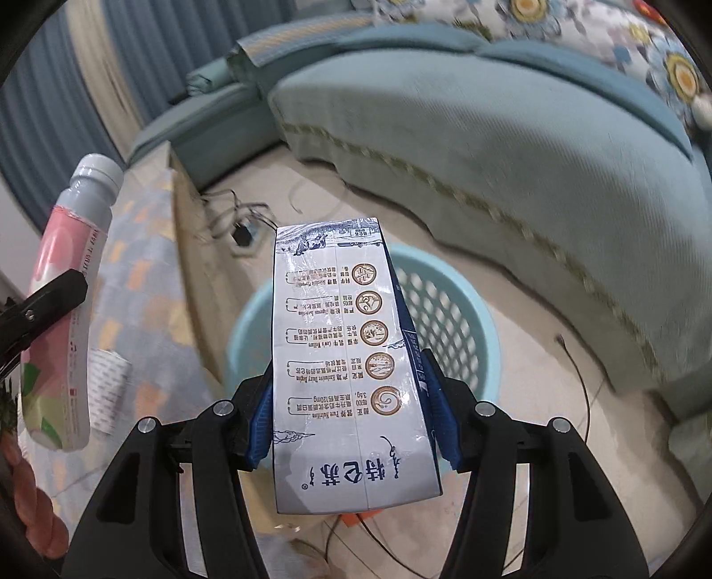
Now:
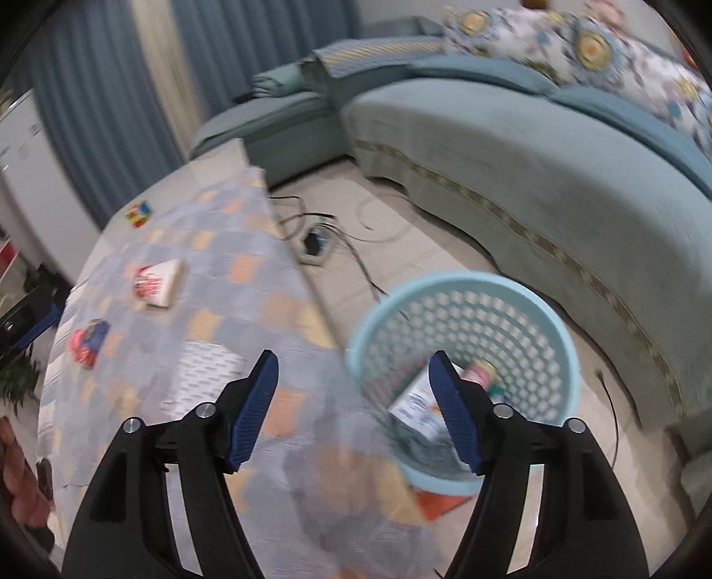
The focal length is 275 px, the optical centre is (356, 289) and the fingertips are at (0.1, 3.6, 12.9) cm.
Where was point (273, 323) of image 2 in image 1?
[151, 325]
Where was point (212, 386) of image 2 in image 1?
[107, 390]
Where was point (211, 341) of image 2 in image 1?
[112, 349]
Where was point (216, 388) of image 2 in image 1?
[110, 391]
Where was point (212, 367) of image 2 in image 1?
[106, 372]
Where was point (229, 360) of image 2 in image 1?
[118, 365]
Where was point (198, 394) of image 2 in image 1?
[97, 398]
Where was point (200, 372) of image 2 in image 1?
[98, 378]
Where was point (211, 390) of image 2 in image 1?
[107, 393]
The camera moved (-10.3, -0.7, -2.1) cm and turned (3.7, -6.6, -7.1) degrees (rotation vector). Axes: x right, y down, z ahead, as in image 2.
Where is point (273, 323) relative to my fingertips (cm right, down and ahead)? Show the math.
Same point in image 1: (151, 325)
Lens distortion: too large to triangulate
Depth: about 26.2 cm
Right of the camera: about -8.2 cm
Down from the camera: about 3.3 cm
Offset = (right, down, depth) - fingertips = (-8.2, 3.3, 26.2) - (0.1, 3.6, 12.9) = (-8.3, -0.3, 13.3) cm
Between the fingers? no
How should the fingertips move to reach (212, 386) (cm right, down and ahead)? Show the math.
Same point in image 1: (107, 390)
Lens distortion: too large to triangulate
Depth: about 21.5 cm
Right of the camera: about -13.2 cm
Down from the camera: about 8.8 cm
Offset = (right, down, depth) - fingertips = (-13.2, 8.8, 21.5) - (0.1, 3.6, 12.9) = (-13.3, 5.2, 8.6) cm
Between the fingers? no
